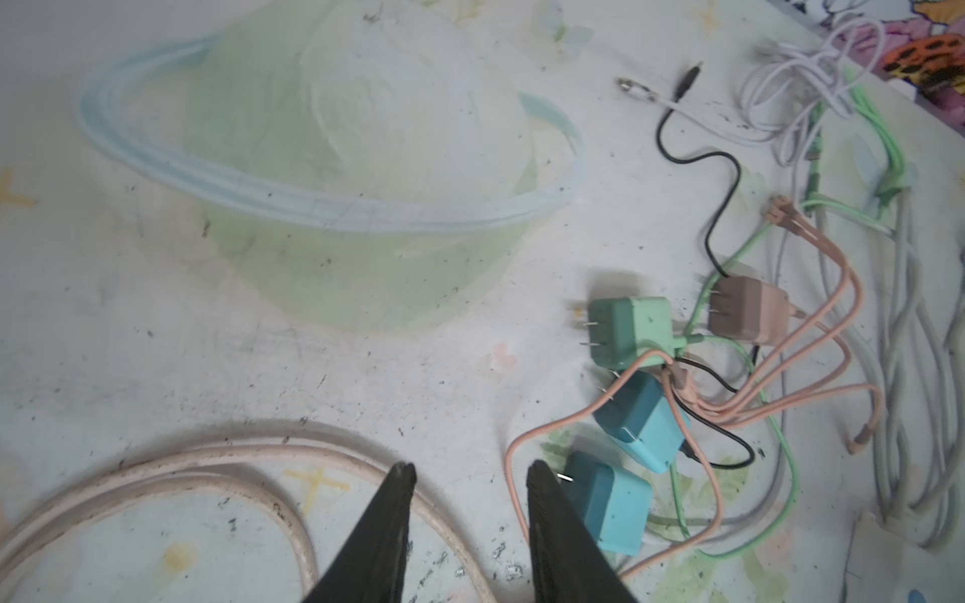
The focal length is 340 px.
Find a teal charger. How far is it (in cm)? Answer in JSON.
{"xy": [635, 417], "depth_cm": 20.1}
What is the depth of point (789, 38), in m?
0.314
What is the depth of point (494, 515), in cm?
20.0
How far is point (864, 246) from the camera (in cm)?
31.9
